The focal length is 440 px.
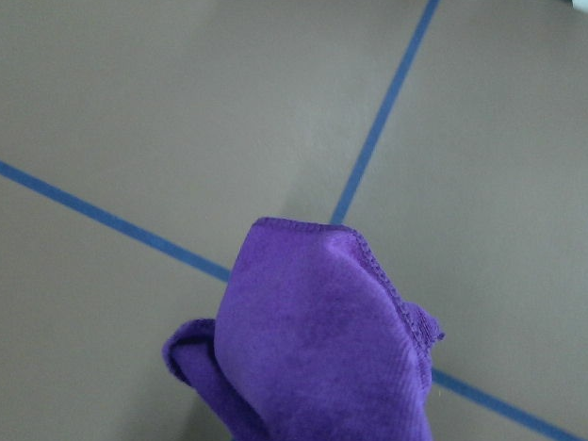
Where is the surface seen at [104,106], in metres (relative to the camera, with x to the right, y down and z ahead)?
(-0.158, -0.094, 0.363)

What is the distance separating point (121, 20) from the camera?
388 mm

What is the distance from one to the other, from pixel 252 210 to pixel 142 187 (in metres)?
0.088

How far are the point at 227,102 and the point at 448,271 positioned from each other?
22.9 cm

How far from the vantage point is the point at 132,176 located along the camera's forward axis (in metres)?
0.347

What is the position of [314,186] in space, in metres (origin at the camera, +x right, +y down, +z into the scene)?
(0.017, -0.028, 0.355)

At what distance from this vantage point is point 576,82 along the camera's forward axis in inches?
15.80

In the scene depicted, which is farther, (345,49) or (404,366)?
(345,49)

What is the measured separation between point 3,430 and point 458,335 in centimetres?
32.4

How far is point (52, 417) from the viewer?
294mm

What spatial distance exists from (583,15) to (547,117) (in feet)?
0.427

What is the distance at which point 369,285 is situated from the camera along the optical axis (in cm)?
17.8

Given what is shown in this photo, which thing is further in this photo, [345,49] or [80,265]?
[345,49]

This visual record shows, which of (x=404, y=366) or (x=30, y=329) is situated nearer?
(x=404, y=366)

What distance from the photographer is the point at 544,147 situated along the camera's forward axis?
37.9 cm

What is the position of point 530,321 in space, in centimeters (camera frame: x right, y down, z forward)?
(18.2, 7.8, 33.4)

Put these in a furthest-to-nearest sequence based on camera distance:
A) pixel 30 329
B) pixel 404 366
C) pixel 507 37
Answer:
pixel 507 37 → pixel 30 329 → pixel 404 366

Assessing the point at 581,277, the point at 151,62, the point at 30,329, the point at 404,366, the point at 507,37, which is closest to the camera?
the point at 404,366

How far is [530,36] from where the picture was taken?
1.355 ft

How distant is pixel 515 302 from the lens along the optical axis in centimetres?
33.7

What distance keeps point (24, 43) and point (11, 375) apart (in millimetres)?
273

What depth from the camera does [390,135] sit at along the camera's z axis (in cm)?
37.3

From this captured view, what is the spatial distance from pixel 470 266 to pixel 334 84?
0.192 metres
